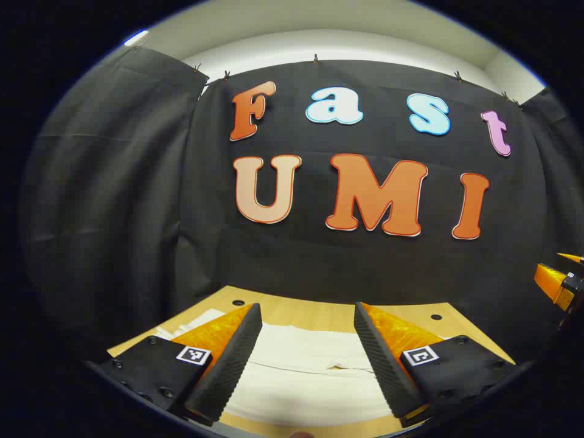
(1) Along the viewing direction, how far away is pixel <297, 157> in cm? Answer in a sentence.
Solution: The depth of pixel <297, 157> is 73.8 cm.
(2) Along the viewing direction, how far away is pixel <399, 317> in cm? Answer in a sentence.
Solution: The depth of pixel <399, 317> is 59.6 cm.
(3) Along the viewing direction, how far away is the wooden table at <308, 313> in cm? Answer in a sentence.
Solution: The depth of the wooden table at <308, 313> is 76.6 cm.
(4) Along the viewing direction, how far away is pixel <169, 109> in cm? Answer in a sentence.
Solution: The depth of pixel <169, 109> is 66.9 cm.
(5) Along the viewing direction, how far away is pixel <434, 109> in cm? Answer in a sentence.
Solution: The depth of pixel <434, 109> is 49.7 cm.
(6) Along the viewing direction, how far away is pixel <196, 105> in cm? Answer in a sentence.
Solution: The depth of pixel <196, 105> is 78.1 cm.
